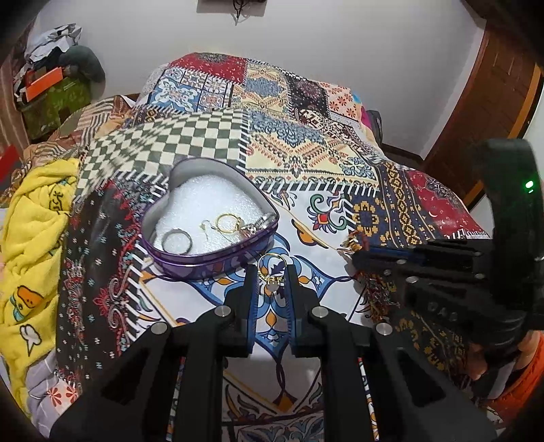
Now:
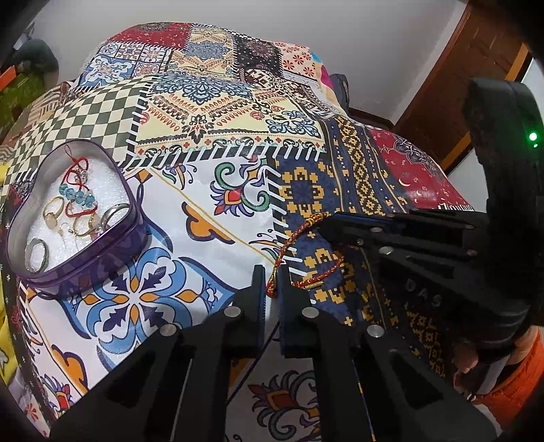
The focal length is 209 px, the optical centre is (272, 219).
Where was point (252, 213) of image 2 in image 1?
[335, 230]
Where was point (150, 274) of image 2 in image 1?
[275, 265]
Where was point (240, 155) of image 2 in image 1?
[327, 190]
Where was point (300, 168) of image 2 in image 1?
[364, 201]
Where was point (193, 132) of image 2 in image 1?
[293, 168]
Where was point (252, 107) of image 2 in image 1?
[328, 154]
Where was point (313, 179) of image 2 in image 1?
[372, 210]
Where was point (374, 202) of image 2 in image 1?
[411, 228]
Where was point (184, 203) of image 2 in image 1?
[293, 220]
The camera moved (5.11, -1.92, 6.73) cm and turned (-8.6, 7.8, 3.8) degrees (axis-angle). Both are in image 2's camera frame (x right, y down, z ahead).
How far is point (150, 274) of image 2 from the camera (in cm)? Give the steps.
In image 1: (275, 265)
Lens distortion: too large to triangulate
Depth: about 10.1 cm
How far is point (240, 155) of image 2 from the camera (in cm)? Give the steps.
In image 1: (327, 190)
Lens distortion: small
With the camera's turn undone = (327, 190) rotated by (8.6, -7.8, -3.8) degrees = (296, 156)
Disparity in x = 296 - 240 = 56 px
Pixels from centre = 296 - 272 = 24 px
Depth = (focal length * move right - pixels from centre * move ahead) / disparity = (209 * 5.11 - 24 * 6.73) / 56 = (1067.99 - 161.52) / 56 = 906.47 / 56 = 16.2 cm
